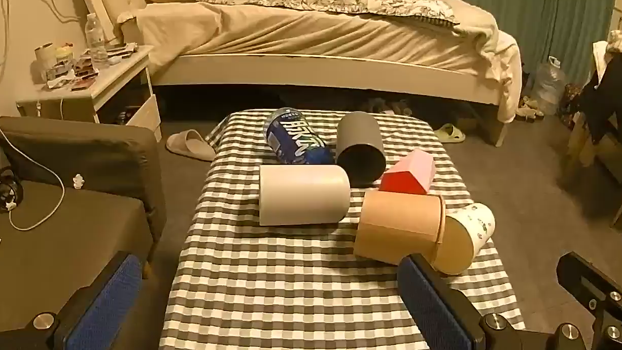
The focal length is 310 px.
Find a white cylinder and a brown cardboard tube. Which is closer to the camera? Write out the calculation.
White cylinder: at (295, 193), depth: about 33.7 cm
Brown cardboard tube: at (400, 225), depth: about 28.3 cm
Comparison: 28.3 < 33.7
Closer: brown cardboard tube
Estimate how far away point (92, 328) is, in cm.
6.9
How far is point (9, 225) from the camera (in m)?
0.60
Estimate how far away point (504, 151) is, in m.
1.36
